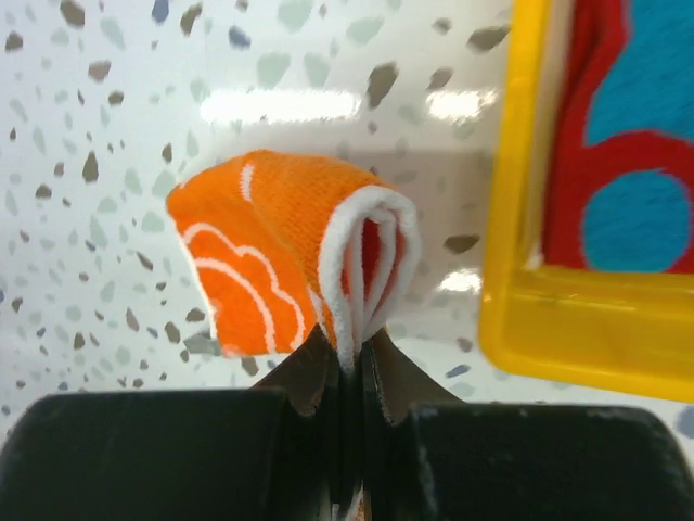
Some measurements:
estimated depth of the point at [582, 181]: 17.6 cm
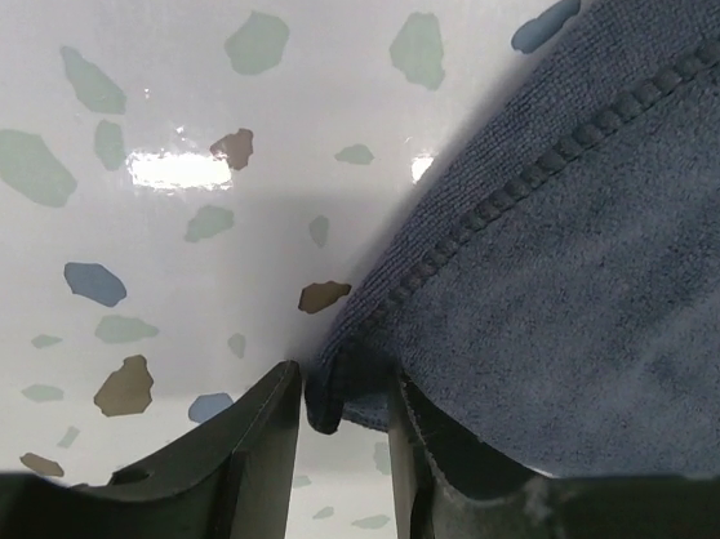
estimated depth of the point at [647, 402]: 15.1 cm
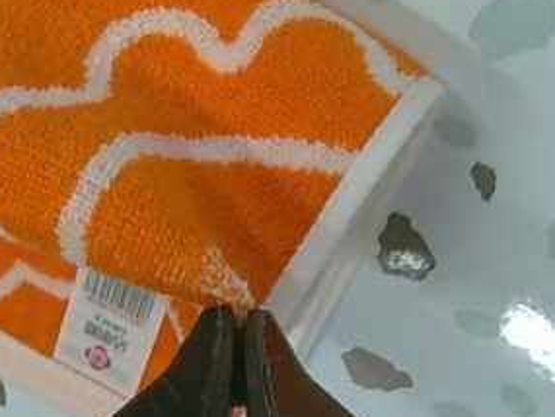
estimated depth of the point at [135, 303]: 23.1 cm
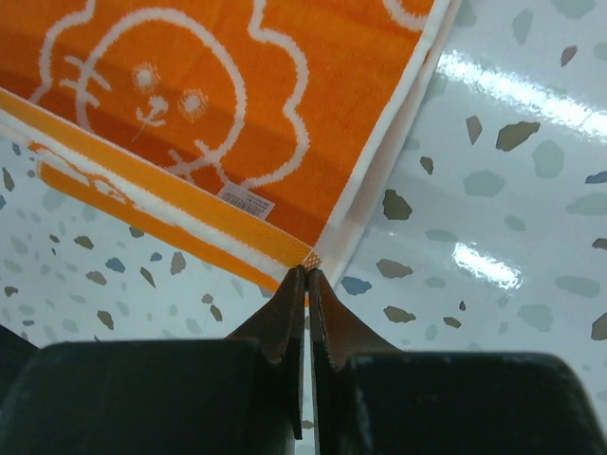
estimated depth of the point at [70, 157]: 17.5 cm
